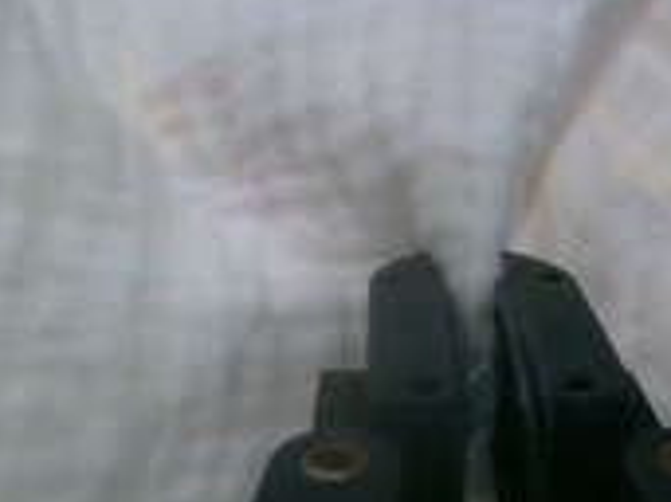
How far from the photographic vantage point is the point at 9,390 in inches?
3.74

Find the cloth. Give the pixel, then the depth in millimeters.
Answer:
(237, 96), 115 millimeters

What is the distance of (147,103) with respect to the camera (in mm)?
120

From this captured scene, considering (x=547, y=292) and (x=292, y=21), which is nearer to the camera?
(x=547, y=292)

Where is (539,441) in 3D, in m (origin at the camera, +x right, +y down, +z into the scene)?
(0.018, 0.017, 0.075)

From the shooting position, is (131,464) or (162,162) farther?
(162,162)

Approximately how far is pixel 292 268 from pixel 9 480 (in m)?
0.040

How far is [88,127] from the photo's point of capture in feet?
0.377

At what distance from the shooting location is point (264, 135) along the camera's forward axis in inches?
4.47

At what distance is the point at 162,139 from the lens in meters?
0.119

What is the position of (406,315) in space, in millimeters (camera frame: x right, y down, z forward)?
(8, 7, 91)

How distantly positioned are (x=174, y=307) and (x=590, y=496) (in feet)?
0.171

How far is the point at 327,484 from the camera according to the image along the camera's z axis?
67 millimetres

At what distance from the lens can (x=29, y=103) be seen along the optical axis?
113 millimetres

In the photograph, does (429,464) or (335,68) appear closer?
(429,464)

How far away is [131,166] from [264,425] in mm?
39

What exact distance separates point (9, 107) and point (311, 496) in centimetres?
7.1

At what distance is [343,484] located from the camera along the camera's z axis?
0.067 m
